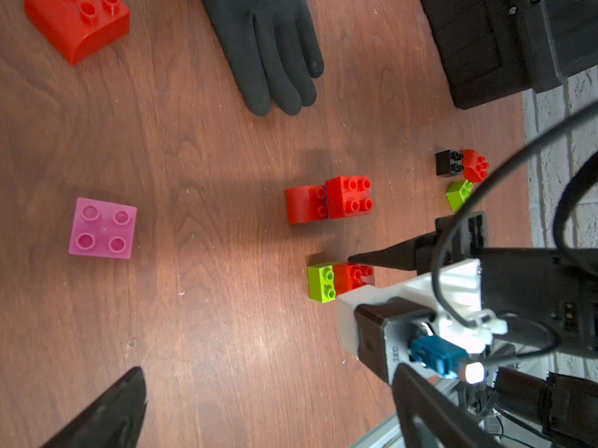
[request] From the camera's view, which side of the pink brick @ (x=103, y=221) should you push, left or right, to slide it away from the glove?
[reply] right
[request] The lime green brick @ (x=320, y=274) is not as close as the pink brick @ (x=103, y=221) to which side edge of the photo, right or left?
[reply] left
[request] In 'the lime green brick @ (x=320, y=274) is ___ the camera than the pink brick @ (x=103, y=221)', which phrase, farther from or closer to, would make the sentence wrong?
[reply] closer to
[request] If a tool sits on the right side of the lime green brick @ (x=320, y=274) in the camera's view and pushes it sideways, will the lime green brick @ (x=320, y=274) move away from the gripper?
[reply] no
